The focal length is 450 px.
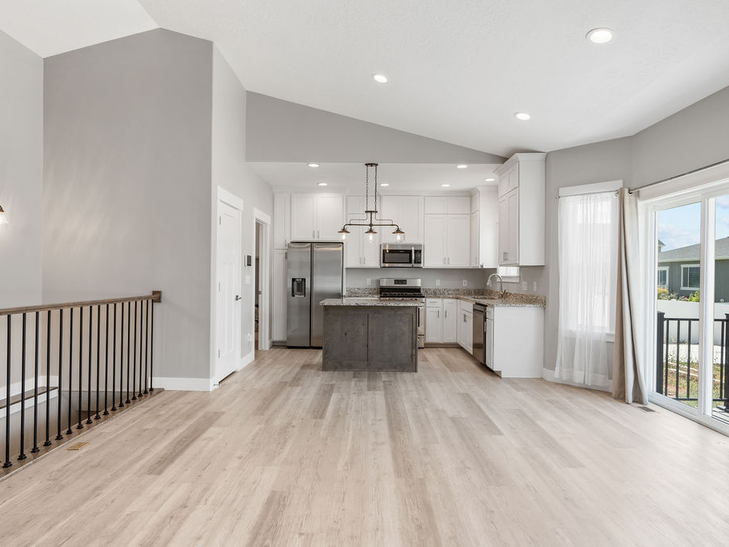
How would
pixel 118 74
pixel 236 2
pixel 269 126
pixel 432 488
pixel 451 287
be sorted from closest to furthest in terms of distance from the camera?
pixel 432 488 → pixel 236 2 → pixel 118 74 → pixel 269 126 → pixel 451 287

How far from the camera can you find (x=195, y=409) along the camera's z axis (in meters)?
3.89

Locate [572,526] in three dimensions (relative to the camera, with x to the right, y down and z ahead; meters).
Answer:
(0.97, 1.18, 2.10)

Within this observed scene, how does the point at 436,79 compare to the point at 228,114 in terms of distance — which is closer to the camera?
the point at 436,79

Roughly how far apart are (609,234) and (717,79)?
1.71 metres

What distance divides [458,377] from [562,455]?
7.63 ft

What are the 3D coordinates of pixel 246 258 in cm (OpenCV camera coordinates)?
(-152, -20, 582)

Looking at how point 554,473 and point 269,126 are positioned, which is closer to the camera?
point 554,473

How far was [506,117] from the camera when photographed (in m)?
4.53

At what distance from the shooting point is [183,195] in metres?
4.54

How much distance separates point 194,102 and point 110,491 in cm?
362

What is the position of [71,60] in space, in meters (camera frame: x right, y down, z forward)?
(-3.01, -2.18, 4.60)

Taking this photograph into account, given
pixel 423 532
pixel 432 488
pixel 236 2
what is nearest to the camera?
pixel 423 532

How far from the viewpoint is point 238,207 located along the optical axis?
17.7 ft

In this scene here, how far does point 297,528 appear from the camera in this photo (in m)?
2.07

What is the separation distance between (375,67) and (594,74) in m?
1.85

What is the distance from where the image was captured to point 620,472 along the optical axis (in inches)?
107

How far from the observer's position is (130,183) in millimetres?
4563

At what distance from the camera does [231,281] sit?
17.2 ft

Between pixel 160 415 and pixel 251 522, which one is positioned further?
pixel 160 415

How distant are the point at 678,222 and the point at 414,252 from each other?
3.98 metres

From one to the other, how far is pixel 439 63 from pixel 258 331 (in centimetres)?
478

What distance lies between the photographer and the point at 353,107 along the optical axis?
532 centimetres
